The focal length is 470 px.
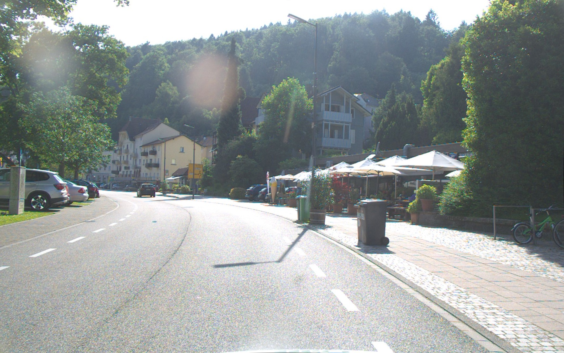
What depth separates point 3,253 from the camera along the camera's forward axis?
930 centimetres

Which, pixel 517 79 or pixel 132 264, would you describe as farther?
pixel 517 79

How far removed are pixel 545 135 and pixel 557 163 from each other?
861mm

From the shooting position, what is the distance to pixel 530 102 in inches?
553

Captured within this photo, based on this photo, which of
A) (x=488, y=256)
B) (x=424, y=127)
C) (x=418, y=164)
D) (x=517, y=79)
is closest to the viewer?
(x=488, y=256)

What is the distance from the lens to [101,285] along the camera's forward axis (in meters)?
6.71

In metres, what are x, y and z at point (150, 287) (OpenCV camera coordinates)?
(-1.87, 1.49, 6.54)

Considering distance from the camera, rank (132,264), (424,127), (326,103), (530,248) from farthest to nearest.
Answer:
(326,103) > (424,127) > (530,248) > (132,264)

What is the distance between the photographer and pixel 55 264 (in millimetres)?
8280

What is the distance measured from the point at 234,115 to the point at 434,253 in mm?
60689

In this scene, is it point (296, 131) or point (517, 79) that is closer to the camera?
point (517, 79)

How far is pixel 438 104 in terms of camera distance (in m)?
51.8

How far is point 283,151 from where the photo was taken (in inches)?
2202

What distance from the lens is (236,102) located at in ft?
228

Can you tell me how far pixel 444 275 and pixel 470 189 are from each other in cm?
902

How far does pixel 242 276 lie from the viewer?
24.4ft

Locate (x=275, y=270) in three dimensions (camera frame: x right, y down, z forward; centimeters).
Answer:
(-18, 154, 791)

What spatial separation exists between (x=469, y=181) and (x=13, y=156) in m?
59.7

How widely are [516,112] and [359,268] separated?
939 cm

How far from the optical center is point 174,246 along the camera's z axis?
10.9 meters

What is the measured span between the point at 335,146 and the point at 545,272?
52.7 metres

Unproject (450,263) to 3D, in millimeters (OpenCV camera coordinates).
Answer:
(3035, 1584, 8779)

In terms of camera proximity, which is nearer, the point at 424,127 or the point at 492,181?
the point at 492,181
